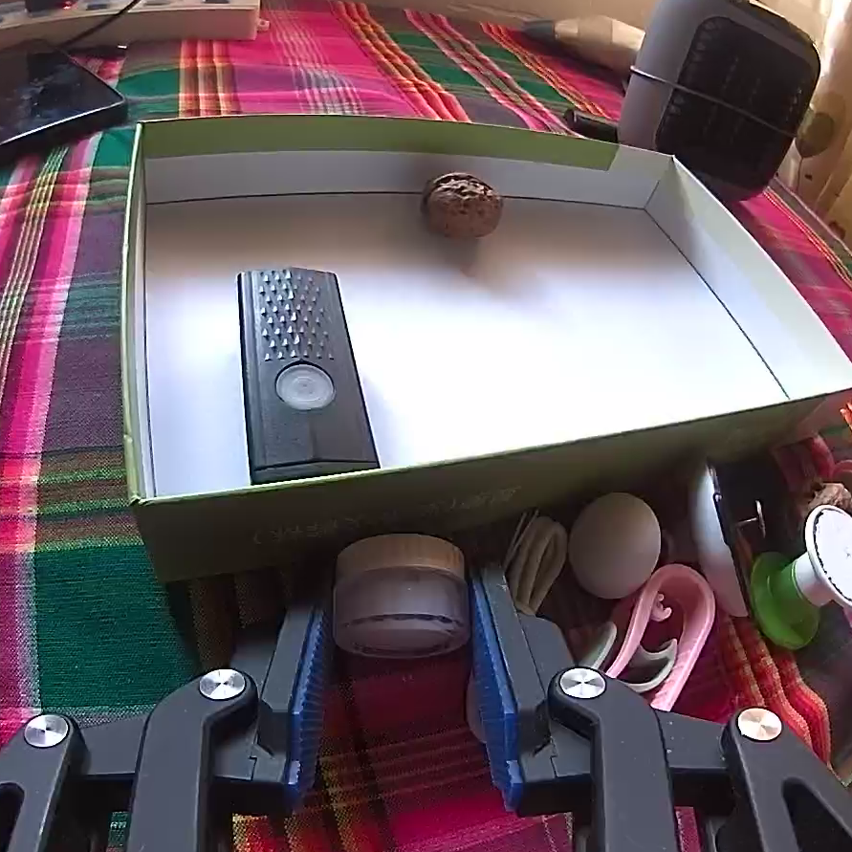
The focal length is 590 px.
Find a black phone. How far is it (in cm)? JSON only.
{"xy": [36, 98], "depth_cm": 22.1}
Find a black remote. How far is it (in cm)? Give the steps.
Location: (299, 371)
Endpoints: (243, 378), (355, 364)
Size in pixels = √((355 − 243)² + (378 − 364)²) = 113 px
Actual size ≈ 2.6 cm
Distance = focal length × actual size ÷ size in pixels = 590 × 2.6 ÷ 113 = 13.6 cm
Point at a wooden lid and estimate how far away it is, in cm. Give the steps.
Location: (401, 554)
Endpoints: (337, 558), (463, 557)
Size in pixels = √((463 − 337)² + (558 − 557)²) = 126 px
Actual size ≈ 2.5 cm
Distance = focal length × actual size ÷ size in pixels = 590 × 2.5 ÷ 126 = 11.7 cm
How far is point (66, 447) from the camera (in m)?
0.132
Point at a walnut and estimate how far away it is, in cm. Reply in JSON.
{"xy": [462, 206], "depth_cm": 19.6}
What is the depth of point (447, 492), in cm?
12.0
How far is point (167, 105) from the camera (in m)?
0.243
